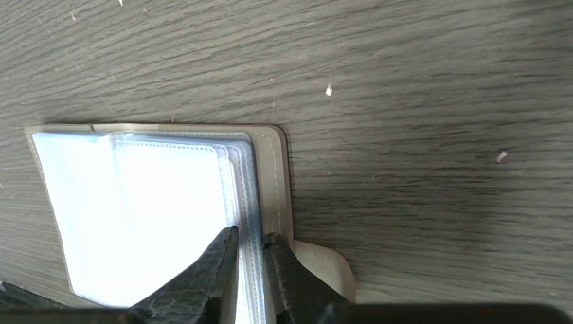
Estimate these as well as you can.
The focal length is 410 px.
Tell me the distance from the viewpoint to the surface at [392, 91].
Roughly 11.5 centimetres.
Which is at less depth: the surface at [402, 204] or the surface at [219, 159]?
The surface at [402, 204].
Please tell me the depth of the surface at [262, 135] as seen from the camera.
Roughly 13.9 centimetres.
